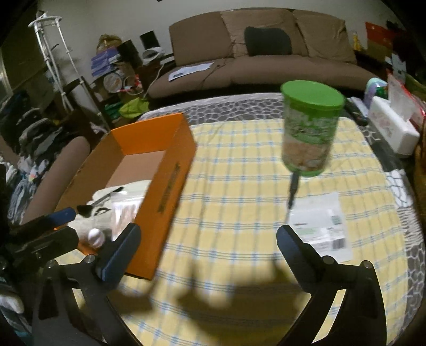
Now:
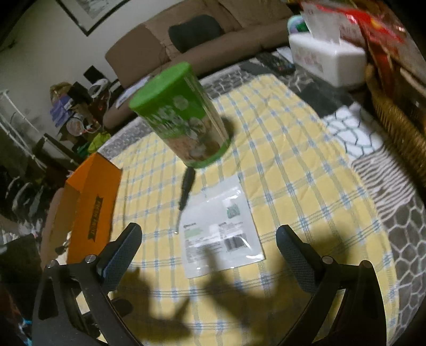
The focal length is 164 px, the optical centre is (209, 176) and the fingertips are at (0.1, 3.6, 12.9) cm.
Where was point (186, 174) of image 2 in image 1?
[294, 178]
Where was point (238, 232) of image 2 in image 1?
[342, 236]
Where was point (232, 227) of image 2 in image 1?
[338, 232]
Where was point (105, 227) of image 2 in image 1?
[173, 202]
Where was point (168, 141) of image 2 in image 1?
[301, 143]
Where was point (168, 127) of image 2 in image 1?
[315, 134]
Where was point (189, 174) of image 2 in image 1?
[296, 179]
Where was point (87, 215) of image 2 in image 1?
[164, 182]
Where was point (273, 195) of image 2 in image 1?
[357, 216]
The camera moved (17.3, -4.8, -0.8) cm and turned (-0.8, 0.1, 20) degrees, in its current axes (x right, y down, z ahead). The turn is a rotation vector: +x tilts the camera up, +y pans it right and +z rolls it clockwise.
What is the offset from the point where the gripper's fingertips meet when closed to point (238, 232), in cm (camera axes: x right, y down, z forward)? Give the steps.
In image 1: (342, 236)
Lens distortion: too large to triangulate
Estimated depth ≈ 17.3 cm
Right of the camera ≈ 3.3 cm
Down from the camera ≈ 6.2 cm
From the fingertips = (right, down, depth) − fingertips = (3.3, 6.2, 17.3) − (0.1, 3.6, 12.9) = (3.2, 2.6, 4.4) cm
Between the fingers? no
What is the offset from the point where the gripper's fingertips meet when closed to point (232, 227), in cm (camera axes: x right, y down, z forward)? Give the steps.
In image 1: (338, 232)
Lens distortion: too large to triangulate
Estimated depth ≈ 17.9 cm
Right of the camera ≈ 2.7 cm
Down from the camera ≈ 5.8 cm
From the fingertips = (right, down, depth) − fingertips = (2.7, 5.8, 17.9) − (0.1, 3.6, 12.9) = (2.6, 2.2, 5.0) cm
Between the fingers? no
